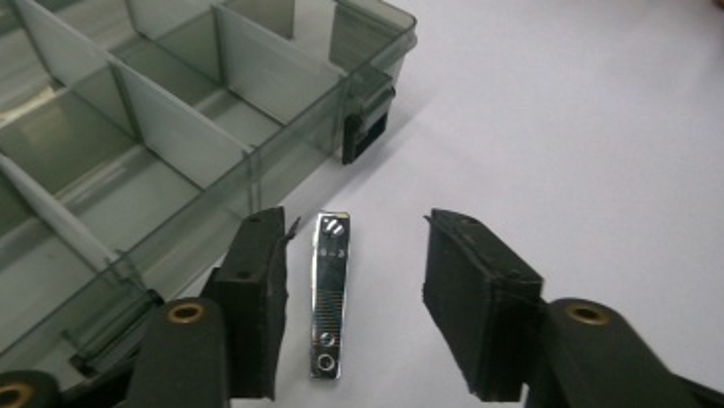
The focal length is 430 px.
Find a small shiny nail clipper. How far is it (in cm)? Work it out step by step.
Position in the image: (329, 298)
Edge pixels: (323, 377), (332, 213)
Apparent size = sqrt((332 - 323)^2 + (377 - 213)^2) = 164 px
True size ≈ 5.6 cm
Depth = focal length * true size / apparent size = 430 * 5.6 / 164 = 14.7 cm
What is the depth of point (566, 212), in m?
0.180
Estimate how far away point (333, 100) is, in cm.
15.0
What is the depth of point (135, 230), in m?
0.159
